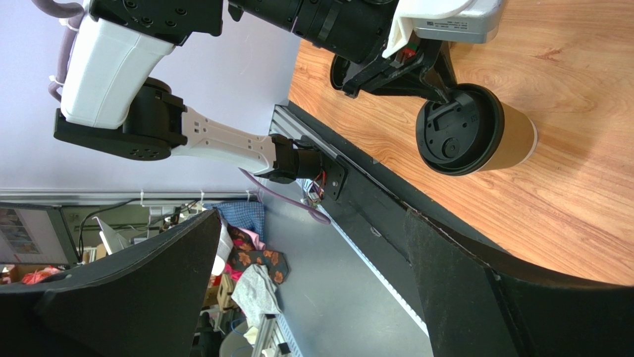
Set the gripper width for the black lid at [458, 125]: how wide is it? 8.2 cm
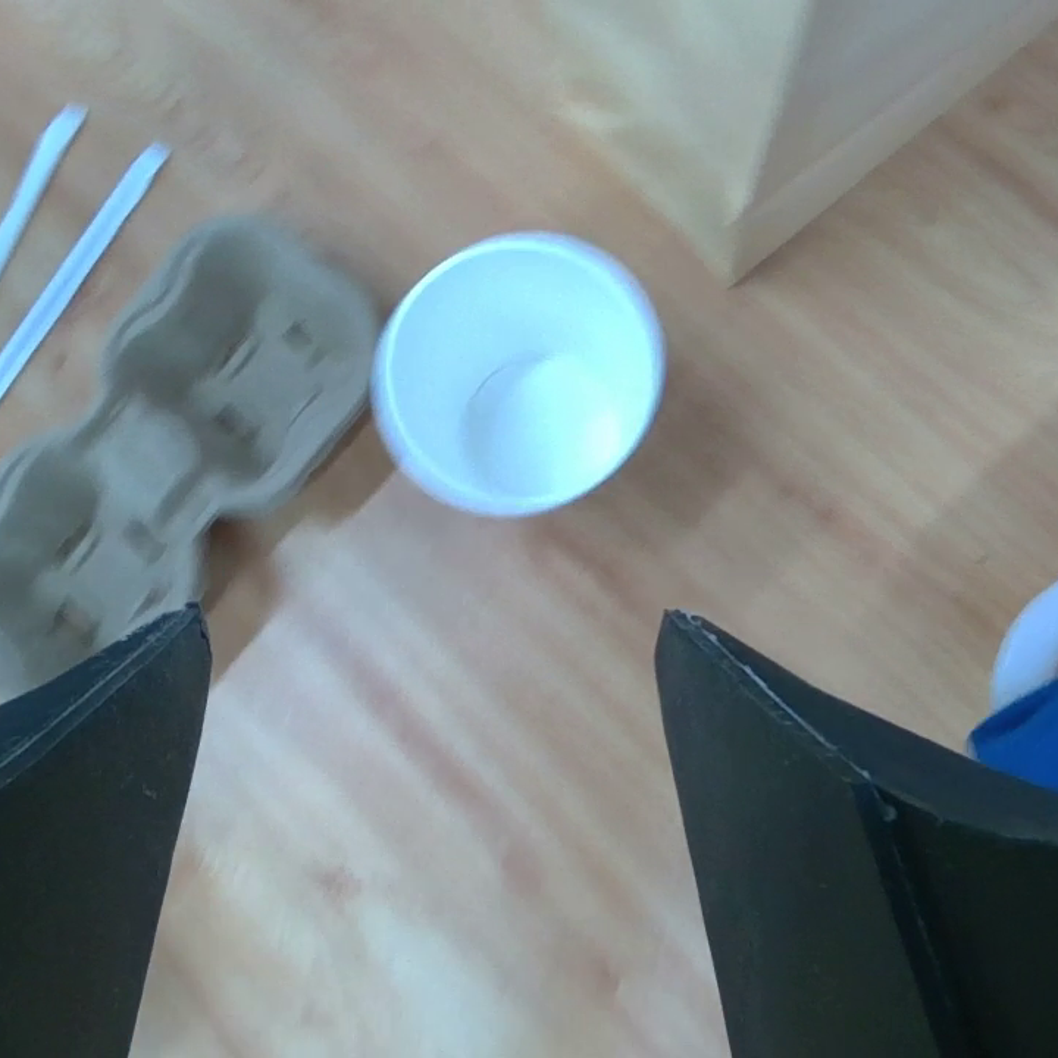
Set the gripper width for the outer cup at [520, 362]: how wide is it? 9.0 cm
